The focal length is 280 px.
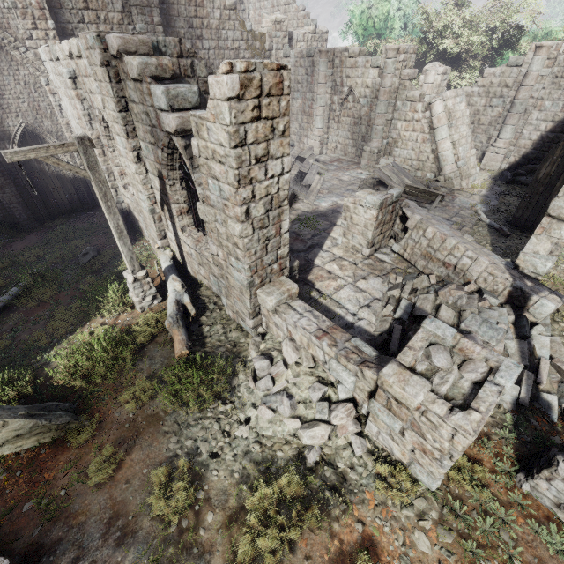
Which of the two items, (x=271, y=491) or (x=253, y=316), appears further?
(x=253, y=316)

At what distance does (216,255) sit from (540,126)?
1974cm

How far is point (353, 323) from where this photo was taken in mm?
7445

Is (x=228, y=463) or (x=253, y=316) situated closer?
(x=228, y=463)

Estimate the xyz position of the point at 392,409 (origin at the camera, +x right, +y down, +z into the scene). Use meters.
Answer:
(1.74, 2.00, 4.43)

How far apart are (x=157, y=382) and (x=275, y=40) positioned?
23403 millimetres

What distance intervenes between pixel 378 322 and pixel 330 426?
10.6 ft

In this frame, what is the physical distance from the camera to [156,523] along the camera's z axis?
4.40m

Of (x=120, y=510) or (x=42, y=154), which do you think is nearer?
(x=120, y=510)

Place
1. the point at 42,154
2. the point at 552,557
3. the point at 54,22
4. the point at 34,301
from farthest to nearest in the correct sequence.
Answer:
the point at 54,22, the point at 34,301, the point at 42,154, the point at 552,557

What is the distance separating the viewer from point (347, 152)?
1975 cm

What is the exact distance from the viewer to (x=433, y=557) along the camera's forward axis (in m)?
4.00

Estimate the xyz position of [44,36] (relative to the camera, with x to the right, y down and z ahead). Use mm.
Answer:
(-10646, -11001, 12641)

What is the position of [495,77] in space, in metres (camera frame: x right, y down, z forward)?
(12.15, -11.65, 16.03)

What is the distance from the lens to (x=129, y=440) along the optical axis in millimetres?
5453

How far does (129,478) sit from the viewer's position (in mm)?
4938

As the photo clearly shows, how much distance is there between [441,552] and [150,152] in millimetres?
10516

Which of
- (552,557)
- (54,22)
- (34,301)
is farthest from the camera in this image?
(54,22)

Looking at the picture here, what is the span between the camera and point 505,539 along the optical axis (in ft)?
13.5

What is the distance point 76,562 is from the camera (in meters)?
4.11

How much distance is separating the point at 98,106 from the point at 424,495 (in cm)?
1391

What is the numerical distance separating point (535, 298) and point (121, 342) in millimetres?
10416

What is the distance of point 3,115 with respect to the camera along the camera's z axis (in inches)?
508
